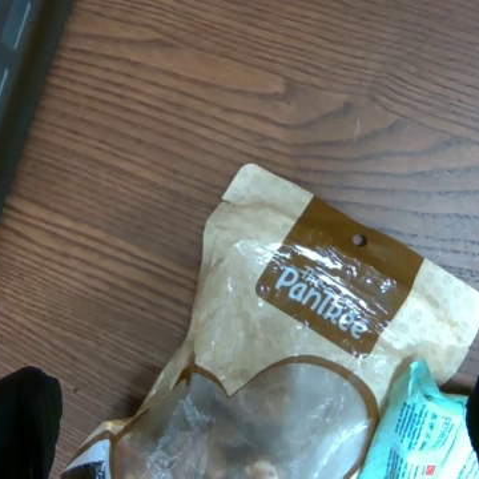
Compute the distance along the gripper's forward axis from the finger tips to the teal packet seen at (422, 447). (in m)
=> Still 0.070 m.
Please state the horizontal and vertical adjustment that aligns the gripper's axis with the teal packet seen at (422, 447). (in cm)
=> The alignment correction needed for the teal packet seen at (422, 447) in the gripper frame is 7.8 cm to the right and 10.7 cm down.
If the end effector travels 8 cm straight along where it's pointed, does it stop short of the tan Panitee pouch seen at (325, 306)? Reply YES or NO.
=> YES
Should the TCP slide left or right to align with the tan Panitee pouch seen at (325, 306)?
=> I'd say right.
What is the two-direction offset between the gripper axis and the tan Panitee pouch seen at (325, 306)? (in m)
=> You'd move 0.034 m to the right and 0.057 m down.
